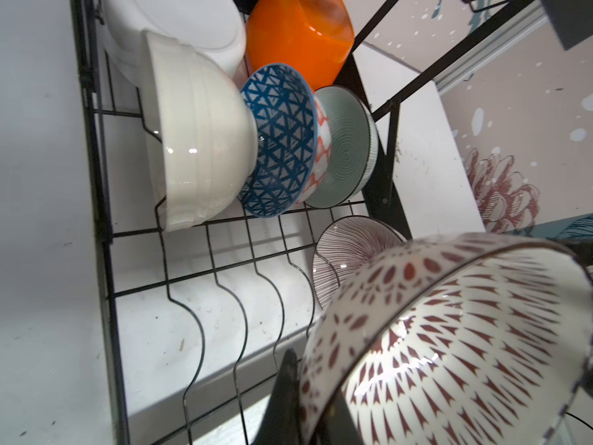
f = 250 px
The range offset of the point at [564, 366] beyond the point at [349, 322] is 3.3 centimetres.
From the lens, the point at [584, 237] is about 49.9 centimetres away.
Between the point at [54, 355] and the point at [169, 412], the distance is 8.2 centimetres.
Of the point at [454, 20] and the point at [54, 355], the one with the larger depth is the point at [454, 20].
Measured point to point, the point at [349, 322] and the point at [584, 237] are 72.7 centimetres apart.
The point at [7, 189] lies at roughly 17.2 centimetres from the camera.
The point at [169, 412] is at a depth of 18.6 centimetres.
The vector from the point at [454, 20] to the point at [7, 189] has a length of 77.3 centimetres.
